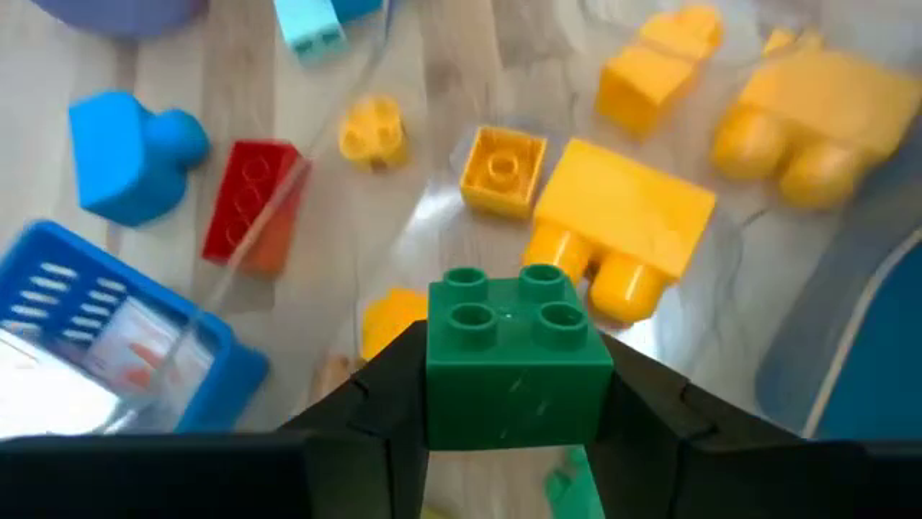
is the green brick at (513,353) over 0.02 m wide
Yes

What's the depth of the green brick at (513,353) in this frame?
7.9 cm

